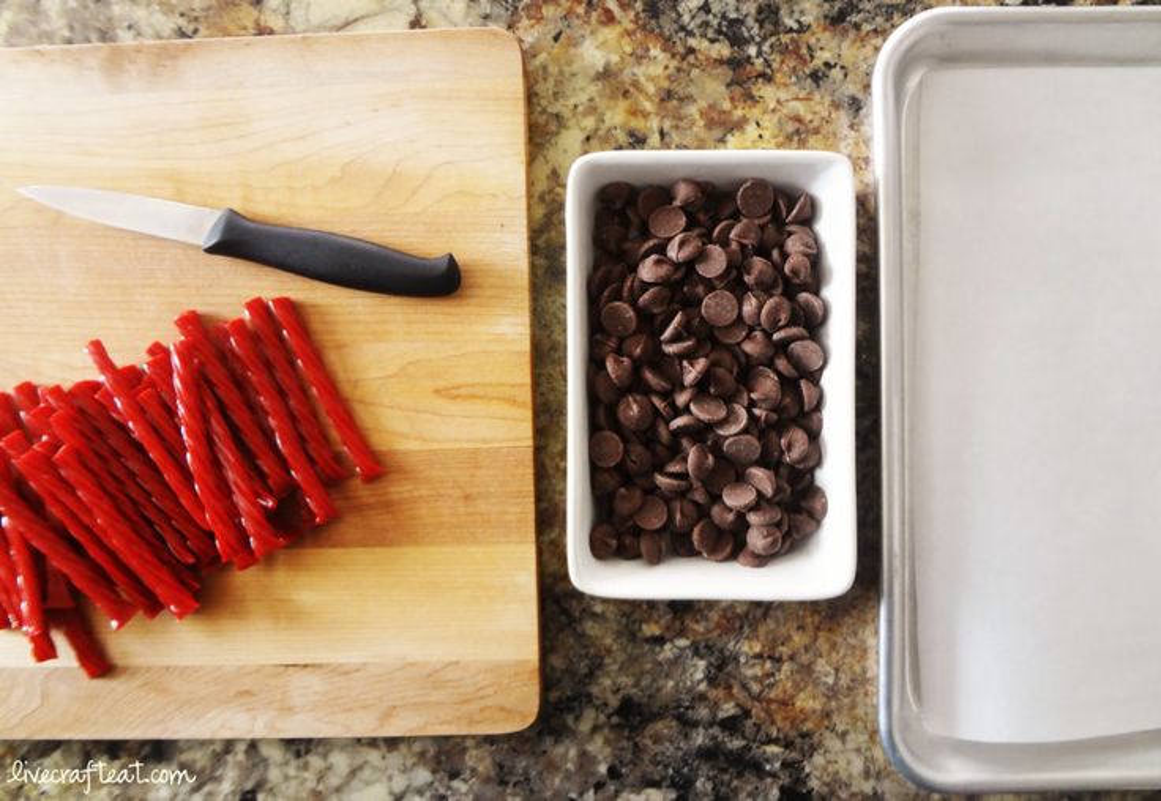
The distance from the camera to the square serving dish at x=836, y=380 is 476 millimetres.
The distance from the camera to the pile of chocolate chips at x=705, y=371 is 478 millimetres.
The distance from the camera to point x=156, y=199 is 503 millimetres.
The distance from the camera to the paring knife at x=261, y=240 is 493 millimetres.
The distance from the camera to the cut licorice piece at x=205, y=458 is 490 millimetres.
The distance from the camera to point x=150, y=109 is 507 millimetres.
